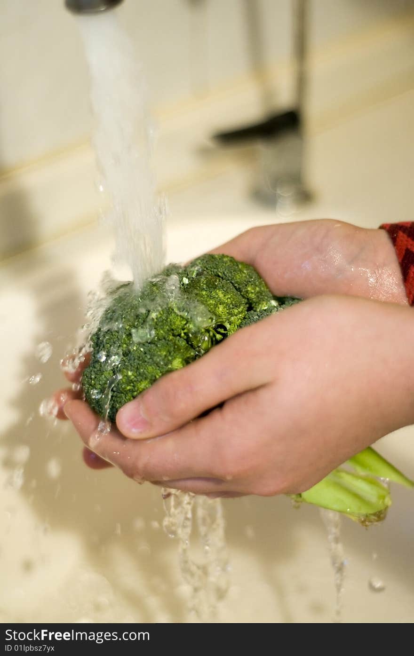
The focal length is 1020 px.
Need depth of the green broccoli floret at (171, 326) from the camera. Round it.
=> 49 cm
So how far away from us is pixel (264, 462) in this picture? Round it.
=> 47 cm
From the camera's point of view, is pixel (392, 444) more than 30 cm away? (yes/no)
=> yes
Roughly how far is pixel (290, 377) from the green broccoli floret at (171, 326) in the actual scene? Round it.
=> 7 cm
